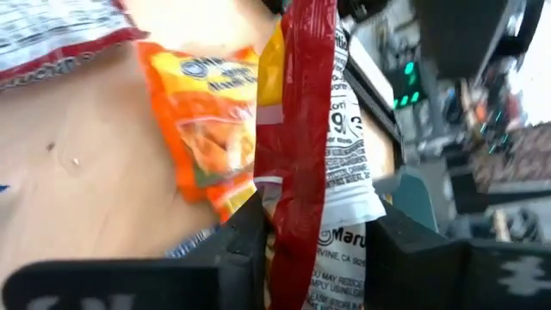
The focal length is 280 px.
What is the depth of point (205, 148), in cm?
21.3
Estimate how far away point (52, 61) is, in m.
0.15
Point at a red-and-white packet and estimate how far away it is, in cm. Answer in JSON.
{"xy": [312, 177], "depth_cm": 7.1}
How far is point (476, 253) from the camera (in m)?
0.04
